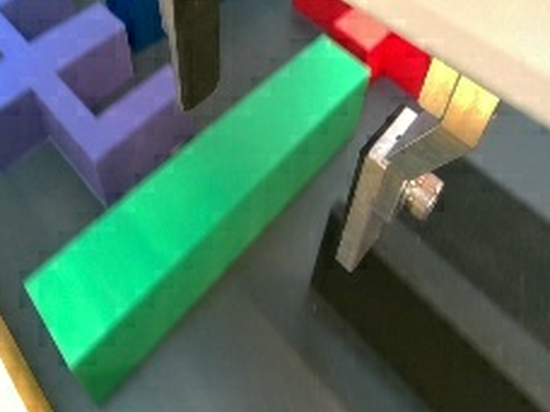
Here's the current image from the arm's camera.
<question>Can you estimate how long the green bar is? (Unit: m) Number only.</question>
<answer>0.196</answer>
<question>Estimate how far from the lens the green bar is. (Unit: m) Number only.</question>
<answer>0.151</answer>
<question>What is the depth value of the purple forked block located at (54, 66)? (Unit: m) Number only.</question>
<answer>0.223</answer>
